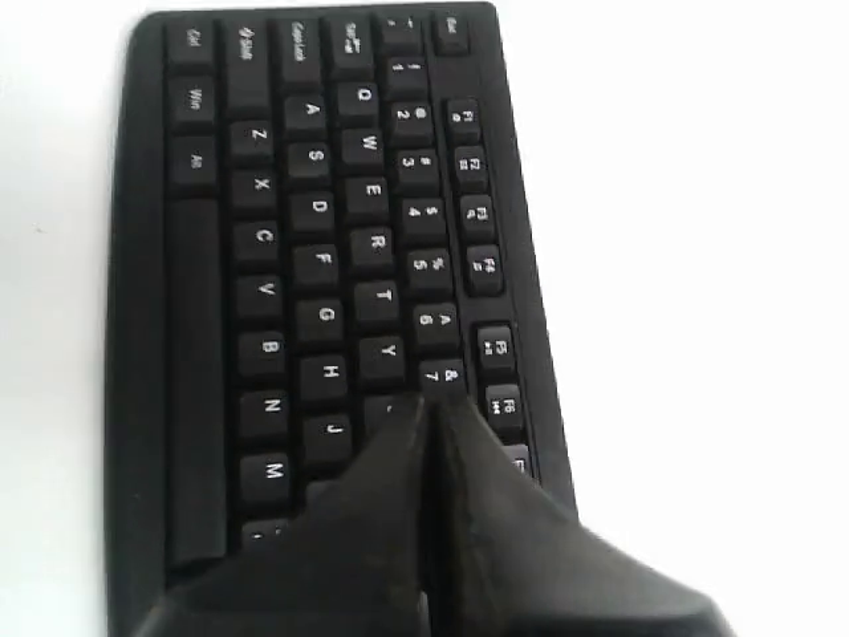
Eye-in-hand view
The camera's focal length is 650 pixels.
Compute the distance from the fingertips to the keyboard @ (323, 251). 11.7 cm
Gripper pointing at the key @ (328, 438) with under 3.3 cm of offset from its axis? no
how far is the key @ (328, 438) in front of gripper along the direction its pointing 7.4 cm
